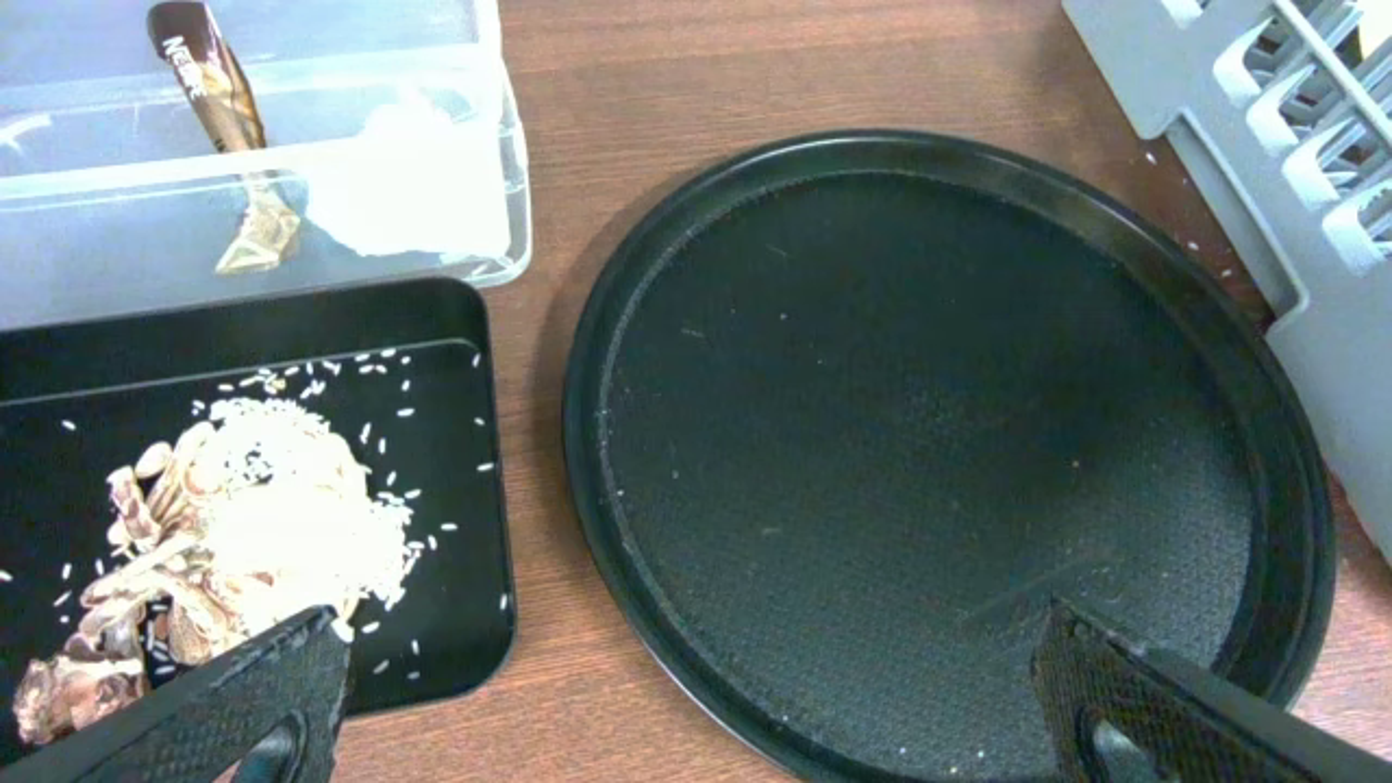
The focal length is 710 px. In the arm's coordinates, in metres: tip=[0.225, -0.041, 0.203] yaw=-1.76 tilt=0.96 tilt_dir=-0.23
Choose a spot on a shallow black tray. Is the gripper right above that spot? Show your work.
Shallow black tray: pixel (436, 610)
Where the gripper would land: (663, 736)
Offset right in the picture ≈ -0.098 m
Offset up in the picture ≈ 0.047 m
Picture right, in the arm's axes = (cos(yaw), sin(yaw)) = (cos(-1.76), sin(-1.76)) = (-0.188, -0.982)
Picture up, in the arm's axes = (-sin(yaw), cos(yaw)) = (0.982, -0.188)
Move = offset right × picture right + offset up × picture up = -0.098 × (-0.188, -0.982) + 0.047 × (0.982, -0.188) = (0.065, 0.087) m
Target = tip + move = (0.225, -0.041) + (0.065, 0.087) = (0.290, 0.046) m
Length of the move = √(0.065² + 0.087²) = 0.109 m
Lined up (within 0.02 m)? 0.109 ≥ 0.02, so no
